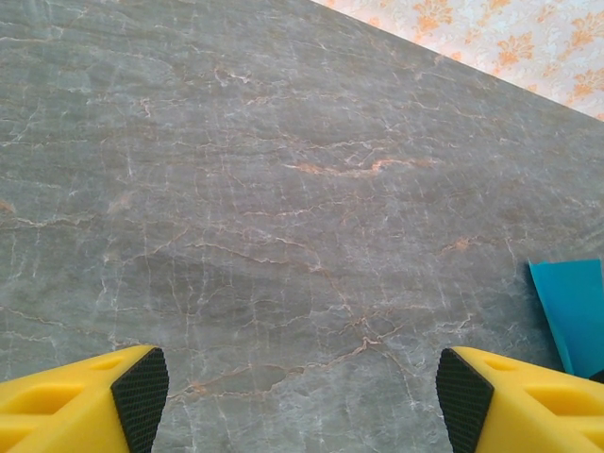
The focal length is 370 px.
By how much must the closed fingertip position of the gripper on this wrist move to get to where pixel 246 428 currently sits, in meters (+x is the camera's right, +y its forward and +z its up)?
(-0.032, 0.130, -0.088)

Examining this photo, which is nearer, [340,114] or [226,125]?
[226,125]

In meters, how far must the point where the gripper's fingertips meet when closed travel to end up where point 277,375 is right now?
0.17

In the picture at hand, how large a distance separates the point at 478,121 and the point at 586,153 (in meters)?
0.19

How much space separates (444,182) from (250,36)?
27.8 cm

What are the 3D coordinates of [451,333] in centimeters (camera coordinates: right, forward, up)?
(12.7, 30.4, -8.7)

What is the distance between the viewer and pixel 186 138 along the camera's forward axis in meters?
0.32

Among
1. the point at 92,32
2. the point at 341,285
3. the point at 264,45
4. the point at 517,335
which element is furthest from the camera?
the point at 264,45

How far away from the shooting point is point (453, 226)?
0.37 meters

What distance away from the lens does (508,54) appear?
0.56 m

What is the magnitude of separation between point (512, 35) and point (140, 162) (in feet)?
1.81

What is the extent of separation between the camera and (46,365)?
0.21 m

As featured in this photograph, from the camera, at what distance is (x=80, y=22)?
0.36m

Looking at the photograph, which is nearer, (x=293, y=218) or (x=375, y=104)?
(x=293, y=218)

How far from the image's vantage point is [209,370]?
0.768 feet

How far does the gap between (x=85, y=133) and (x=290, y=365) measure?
24.1 cm

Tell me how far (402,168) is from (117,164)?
273 millimetres

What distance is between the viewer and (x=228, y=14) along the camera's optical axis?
0.44m

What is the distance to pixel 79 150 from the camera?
0.29 m

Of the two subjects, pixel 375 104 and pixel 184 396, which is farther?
pixel 375 104

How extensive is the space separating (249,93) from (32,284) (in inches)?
10.09

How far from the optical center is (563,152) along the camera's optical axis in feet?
1.70

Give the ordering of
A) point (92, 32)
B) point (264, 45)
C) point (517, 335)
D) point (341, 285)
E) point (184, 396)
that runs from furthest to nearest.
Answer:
point (264, 45) → point (92, 32) → point (517, 335) → point (341, 285) → point (184, 396)

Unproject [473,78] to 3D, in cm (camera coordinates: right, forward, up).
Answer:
(26.1, 54.8, 22.1)

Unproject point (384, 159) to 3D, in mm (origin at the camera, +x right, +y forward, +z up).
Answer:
(92, 390, 71)

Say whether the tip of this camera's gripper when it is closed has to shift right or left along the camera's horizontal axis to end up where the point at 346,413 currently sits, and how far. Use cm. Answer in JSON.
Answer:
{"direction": "right", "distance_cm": 3.2}

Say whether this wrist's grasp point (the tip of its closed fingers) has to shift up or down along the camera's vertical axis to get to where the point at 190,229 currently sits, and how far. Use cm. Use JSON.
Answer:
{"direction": "up", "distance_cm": 3.3}
